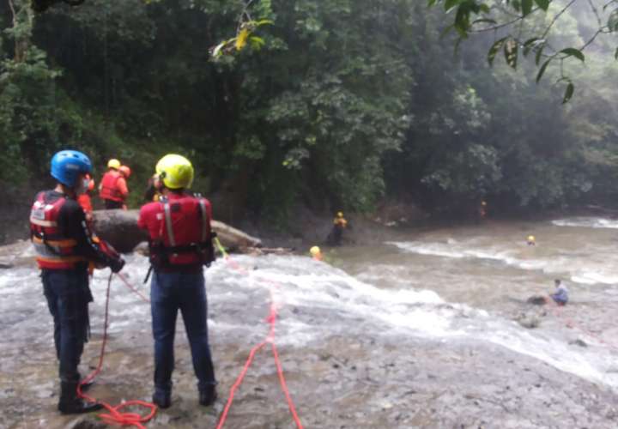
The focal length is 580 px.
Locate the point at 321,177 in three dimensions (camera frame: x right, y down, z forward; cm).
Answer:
(42, -126, 1950)

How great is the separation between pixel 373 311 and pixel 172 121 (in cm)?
1144

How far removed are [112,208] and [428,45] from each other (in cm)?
1657

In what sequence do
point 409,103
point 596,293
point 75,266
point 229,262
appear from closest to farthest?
point 75,266, point 229,262, point 596,293, point 409,103

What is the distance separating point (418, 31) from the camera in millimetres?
22375

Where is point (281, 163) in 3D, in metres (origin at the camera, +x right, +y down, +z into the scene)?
(-0.84, -1.54, 17.52)

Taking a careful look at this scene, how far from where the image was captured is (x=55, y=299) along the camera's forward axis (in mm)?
3795

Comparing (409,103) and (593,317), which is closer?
(593,317)

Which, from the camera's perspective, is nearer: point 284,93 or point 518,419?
point 518,419

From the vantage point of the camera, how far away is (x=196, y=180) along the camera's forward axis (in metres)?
16.9

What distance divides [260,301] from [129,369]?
9.09ft

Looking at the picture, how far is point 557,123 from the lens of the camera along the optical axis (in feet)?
91.5

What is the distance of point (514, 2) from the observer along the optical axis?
9.64 feet

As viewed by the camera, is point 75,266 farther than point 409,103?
No

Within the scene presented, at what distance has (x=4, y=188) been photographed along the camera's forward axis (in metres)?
13.0

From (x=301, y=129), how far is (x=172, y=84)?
4.15 metres

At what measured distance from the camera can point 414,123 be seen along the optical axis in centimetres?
2458

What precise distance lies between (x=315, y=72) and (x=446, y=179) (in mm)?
10450

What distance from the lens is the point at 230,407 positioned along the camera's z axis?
405 centimetres

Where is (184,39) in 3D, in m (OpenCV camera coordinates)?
(-3.54, -4.95, 16.42)

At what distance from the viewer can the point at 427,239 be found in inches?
843

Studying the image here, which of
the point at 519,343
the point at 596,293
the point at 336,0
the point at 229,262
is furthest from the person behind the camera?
the point at 336,0

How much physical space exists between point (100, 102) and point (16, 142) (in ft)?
13.4
